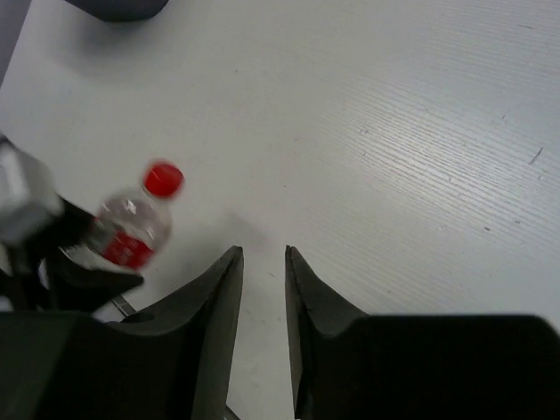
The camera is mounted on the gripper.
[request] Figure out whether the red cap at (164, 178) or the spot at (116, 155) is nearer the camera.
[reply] red cap at (164, 178)
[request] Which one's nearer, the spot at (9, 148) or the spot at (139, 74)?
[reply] spot at (9, 148)
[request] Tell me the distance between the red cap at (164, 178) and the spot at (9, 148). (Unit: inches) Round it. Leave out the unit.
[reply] 3
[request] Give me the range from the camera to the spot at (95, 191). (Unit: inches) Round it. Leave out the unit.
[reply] 21
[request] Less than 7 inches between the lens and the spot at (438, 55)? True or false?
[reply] false
